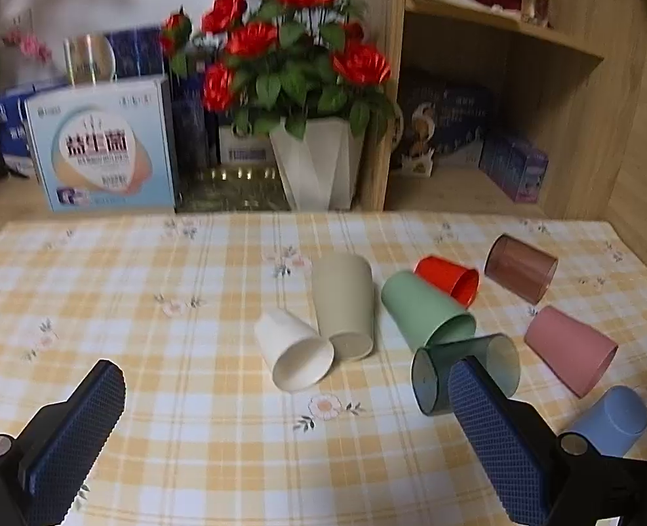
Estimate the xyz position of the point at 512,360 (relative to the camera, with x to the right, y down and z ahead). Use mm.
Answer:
(182, 94, 349)

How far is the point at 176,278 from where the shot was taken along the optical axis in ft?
1.673

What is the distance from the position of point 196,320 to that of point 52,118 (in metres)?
0.482

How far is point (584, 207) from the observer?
72.2 cm

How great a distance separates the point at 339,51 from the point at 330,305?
306 mm

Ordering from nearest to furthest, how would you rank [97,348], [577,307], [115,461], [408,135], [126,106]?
[115,461] < [97,348] < [577,307] < [126,106] < [408,135]

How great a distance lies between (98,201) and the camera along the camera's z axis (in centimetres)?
68.2

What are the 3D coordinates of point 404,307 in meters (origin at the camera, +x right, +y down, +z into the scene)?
(0.088, 0.049, 0.430)

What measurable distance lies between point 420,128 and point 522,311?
1.547 ft

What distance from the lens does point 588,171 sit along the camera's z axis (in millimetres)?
673

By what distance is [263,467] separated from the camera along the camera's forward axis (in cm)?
31.4

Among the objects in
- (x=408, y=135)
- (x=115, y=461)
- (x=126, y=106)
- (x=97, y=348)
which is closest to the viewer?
(x=115, y=461)

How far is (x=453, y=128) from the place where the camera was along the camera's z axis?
888 mm

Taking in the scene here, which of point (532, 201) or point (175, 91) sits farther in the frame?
point (532, 201)

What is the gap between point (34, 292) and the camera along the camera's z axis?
454mm

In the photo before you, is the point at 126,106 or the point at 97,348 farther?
the point at 126,106

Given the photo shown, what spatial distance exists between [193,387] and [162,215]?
35.8 centimetres

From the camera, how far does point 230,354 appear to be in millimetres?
416

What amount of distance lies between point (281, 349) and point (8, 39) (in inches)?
36.76

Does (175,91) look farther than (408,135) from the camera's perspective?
No

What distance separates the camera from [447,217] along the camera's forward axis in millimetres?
694

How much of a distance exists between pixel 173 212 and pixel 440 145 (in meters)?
0.624

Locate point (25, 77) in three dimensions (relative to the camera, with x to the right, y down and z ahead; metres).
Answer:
(-0.755, -0.476, 0.744)
